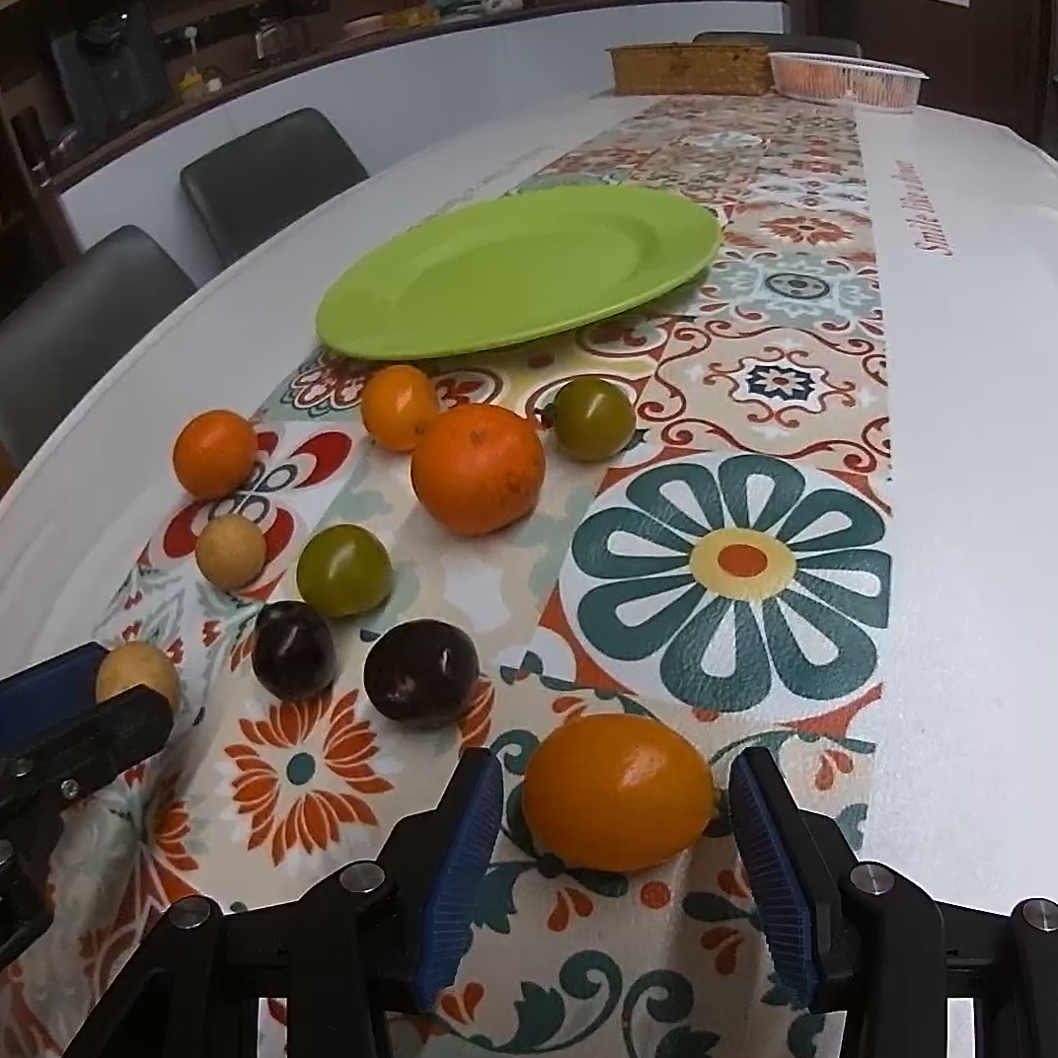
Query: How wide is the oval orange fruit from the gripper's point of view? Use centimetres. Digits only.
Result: 3.8
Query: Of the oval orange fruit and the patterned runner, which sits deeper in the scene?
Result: patterned runner
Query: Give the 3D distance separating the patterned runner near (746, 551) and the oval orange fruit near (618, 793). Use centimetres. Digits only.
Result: 8.5
